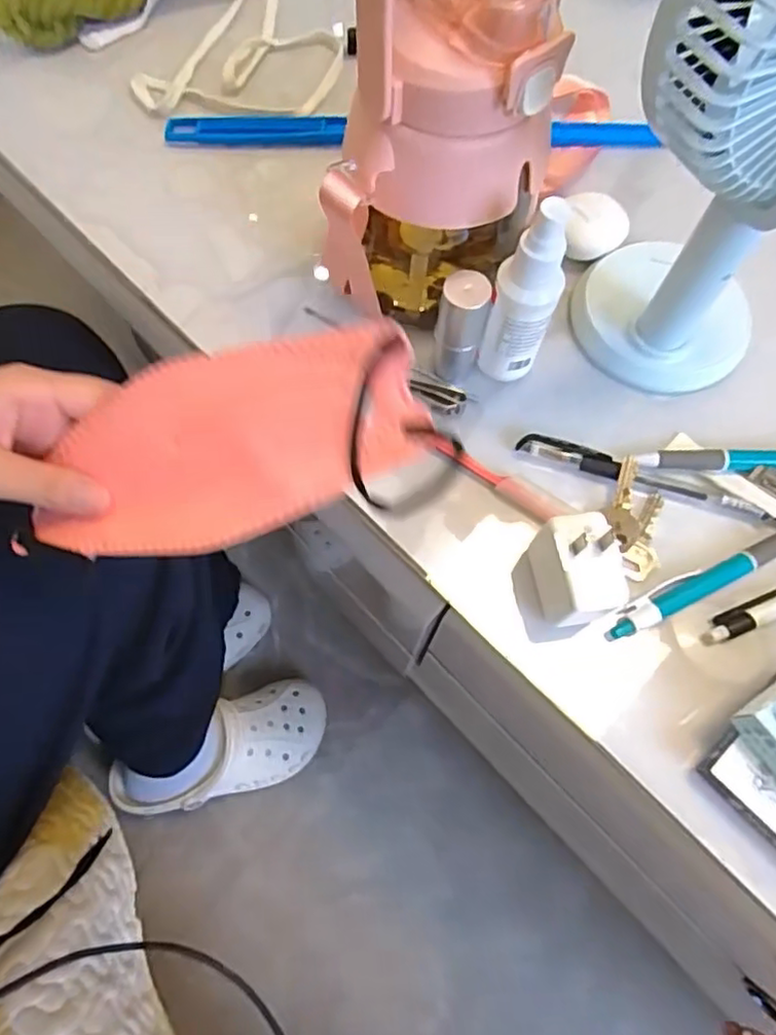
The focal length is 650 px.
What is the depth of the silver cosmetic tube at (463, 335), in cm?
35.9
